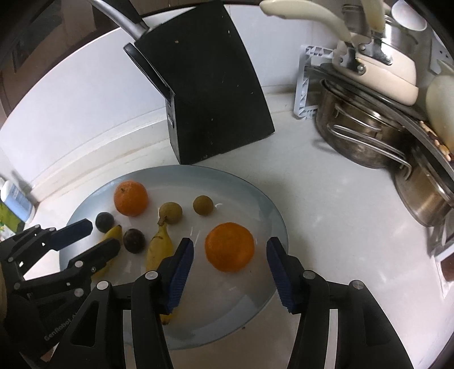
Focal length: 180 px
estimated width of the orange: 4.4 cm
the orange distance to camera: 14.3 cm
